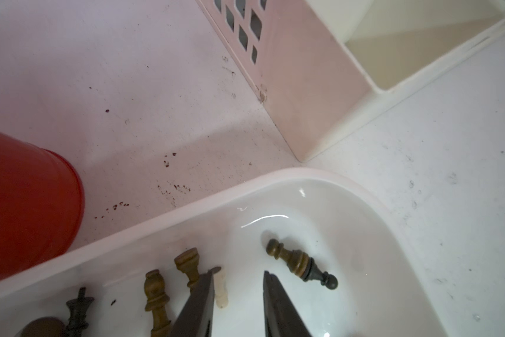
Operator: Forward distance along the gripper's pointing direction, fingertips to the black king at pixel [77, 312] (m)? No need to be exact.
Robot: 0.01 m
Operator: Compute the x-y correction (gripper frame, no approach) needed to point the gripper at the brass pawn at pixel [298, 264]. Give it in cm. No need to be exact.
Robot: 4 cm right, 2 cm down
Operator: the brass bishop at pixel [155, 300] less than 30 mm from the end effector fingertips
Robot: no
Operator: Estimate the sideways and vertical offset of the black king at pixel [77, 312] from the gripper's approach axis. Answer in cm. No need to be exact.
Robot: 10 cm left, 4 cm down
